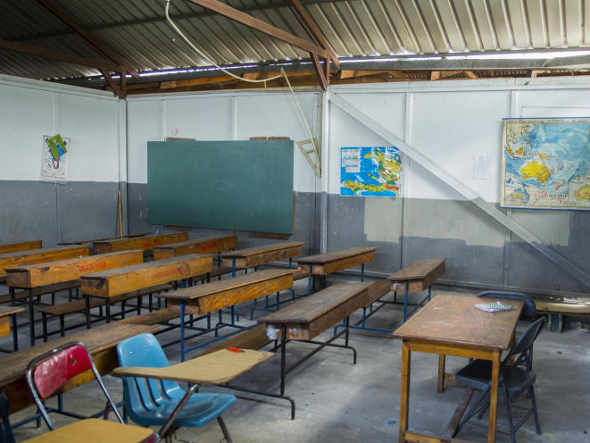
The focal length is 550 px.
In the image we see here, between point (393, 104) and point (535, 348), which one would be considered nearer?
point (535, 348)

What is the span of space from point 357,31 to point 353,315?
410 cm

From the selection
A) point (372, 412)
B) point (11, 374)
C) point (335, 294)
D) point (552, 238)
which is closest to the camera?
point (11, 374)

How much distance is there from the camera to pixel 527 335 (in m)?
3.38

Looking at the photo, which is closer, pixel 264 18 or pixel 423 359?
pixel 423 359

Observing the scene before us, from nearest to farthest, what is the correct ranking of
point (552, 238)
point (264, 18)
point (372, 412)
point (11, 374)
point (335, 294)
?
point (11, 374), point (372, 412), point (335, 294), point (552, 238), point (264, 18)

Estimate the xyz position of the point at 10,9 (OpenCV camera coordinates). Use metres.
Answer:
(-4.70, -3.51, 9.51)

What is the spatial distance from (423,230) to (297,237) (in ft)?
6.67

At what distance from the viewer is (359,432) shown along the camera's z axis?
3672mm

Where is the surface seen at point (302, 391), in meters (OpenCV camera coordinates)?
(0.06, 1.37, 4.42)

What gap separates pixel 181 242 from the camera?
809 cm

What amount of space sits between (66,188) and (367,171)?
16.8ft

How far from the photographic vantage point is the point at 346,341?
17.6 ft

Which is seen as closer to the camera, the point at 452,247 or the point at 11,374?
the point at 11,374

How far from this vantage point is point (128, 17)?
9.09 m

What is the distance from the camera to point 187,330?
612 cm

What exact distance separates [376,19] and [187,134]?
3.76 m

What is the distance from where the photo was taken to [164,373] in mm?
2592

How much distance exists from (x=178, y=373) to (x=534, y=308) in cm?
297

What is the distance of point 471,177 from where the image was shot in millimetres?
7371

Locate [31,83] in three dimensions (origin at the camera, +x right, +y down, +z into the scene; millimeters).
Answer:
(-4157, -2180, 9052)

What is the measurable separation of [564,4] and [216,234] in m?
6.17

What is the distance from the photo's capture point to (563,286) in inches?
271
